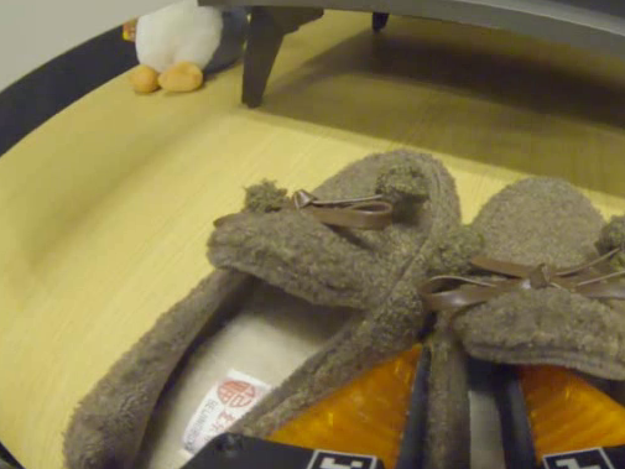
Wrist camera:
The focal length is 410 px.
farther object (the plush toy at column 172, row 46 | the open shoe cabinet at column 526, row 16) = the plush toy
farther object (point column 233, row 395 | point column 409, row 379) = point column 233, row 395
farther object (point column 128, row 298 | point column 587, row 76) = point column 587, row 76
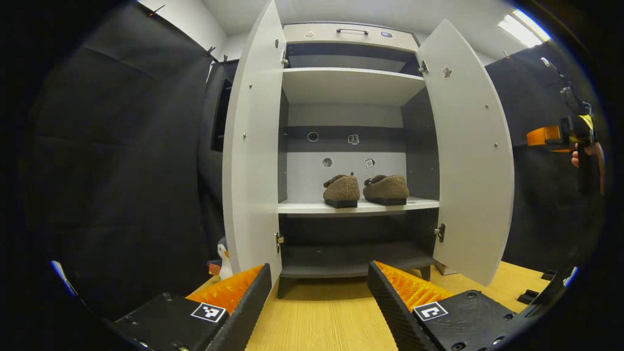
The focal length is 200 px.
farther object (the bottom shelf at column 350, row 260 | point column 254, row 142) = the bottom shelf at column 350, row 260
farther object (point column 356, row 65 | the cabinet at column 350, row 39) = point column 356, row 65
farther object (point column 412, row 156 | point column 281, row 270) = point column 412, row 156
